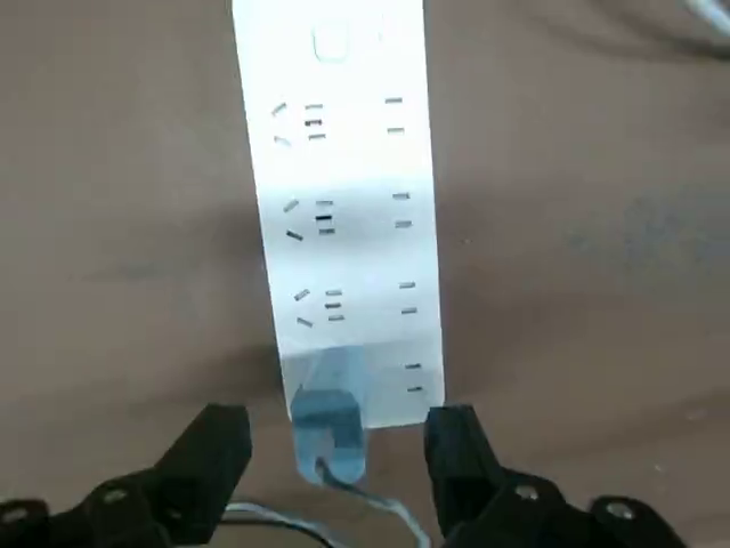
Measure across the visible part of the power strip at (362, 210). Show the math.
Physical size ≈ 8.0 cm
Edges: (260, 216), (433, 206)
Apparent size = √((433 − 260)² + (216 − 206)²) = 173 px
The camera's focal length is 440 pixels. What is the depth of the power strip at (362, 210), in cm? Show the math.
Distance = focal length × physical size ÷ apparent size = 440 × 8.0 ÷ 173 = 20.3 cm
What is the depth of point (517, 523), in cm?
8.5
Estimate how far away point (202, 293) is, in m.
0.225
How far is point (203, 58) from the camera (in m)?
0.201
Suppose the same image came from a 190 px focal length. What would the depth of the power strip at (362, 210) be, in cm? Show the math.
Distance = focal length × physical size ÷ apparent size = 190 × 8.0 ÷ 173 = 8.8 cm
